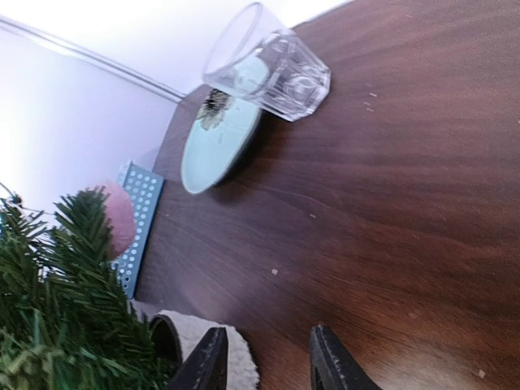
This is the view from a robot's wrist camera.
In the pointing direction, the distance still to close between the jaws and the pale plate at pixel x=212, y=150 is 29.5 cm.
Laterally, the pale plate at pixel x=212, y=150 lies away from the gripper tips by 7.2 cm left.
